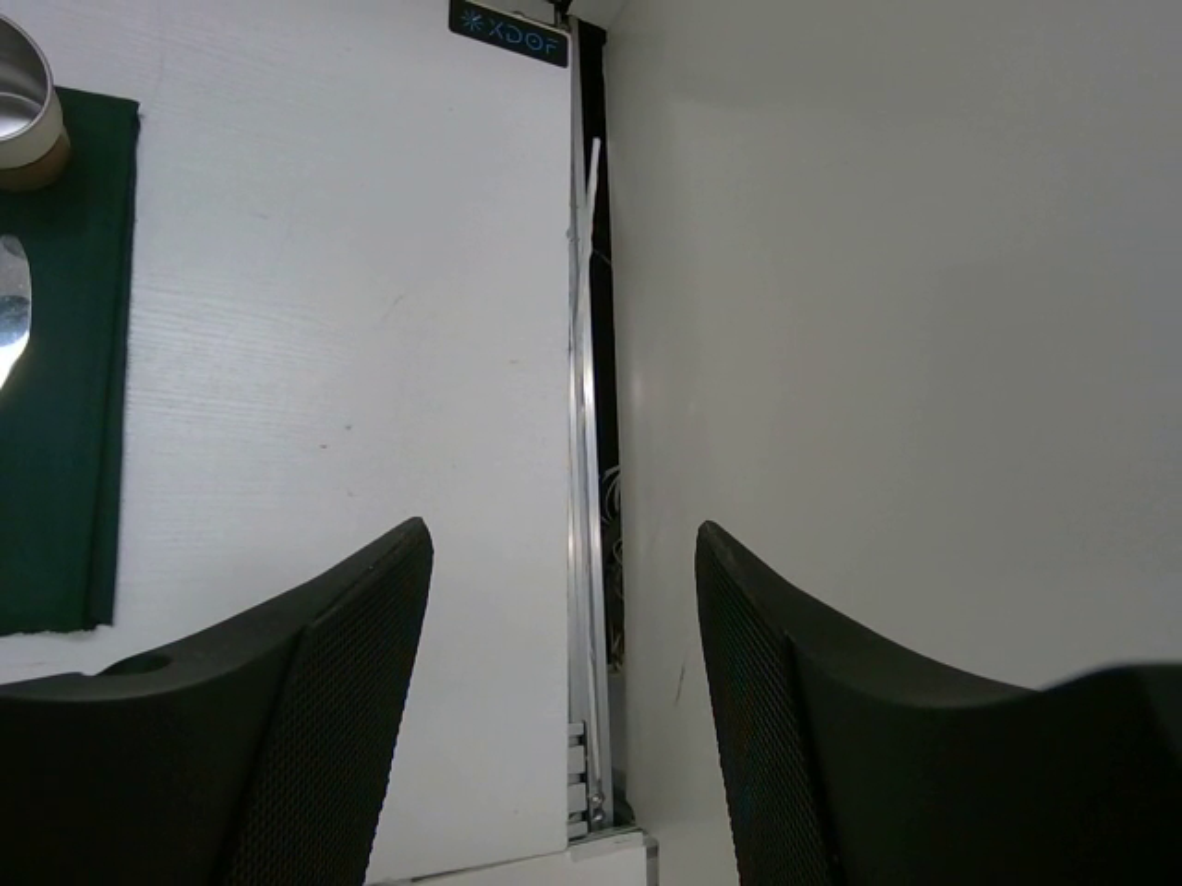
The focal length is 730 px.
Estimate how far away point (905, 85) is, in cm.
38.6
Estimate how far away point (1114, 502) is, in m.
0.294
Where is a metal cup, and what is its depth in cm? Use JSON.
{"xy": [34, 143], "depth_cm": 41.2}
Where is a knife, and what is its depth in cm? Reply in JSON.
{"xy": [13, 266], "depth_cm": 44.4}
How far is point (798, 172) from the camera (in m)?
0.460
